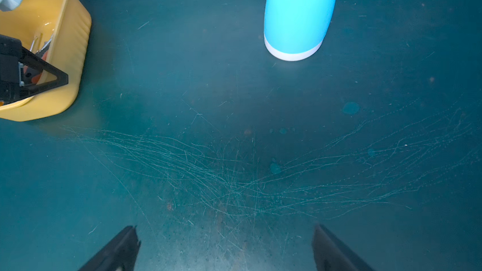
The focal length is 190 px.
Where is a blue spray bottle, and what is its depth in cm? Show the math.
Pixel: (299, 14)
Edge pixels: (265, 9), (331, 17)
Size in pixels = sqrt((331 - 265)**2 + (17 - 9)**2) = 66 px
True size ~ 8.1 cm
Depth = focal length * true size / size in pixels = 190 * 8.1 / 66 = 23.3 cm
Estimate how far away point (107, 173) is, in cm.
28.0
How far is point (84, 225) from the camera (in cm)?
26.1
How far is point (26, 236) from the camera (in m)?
0.273
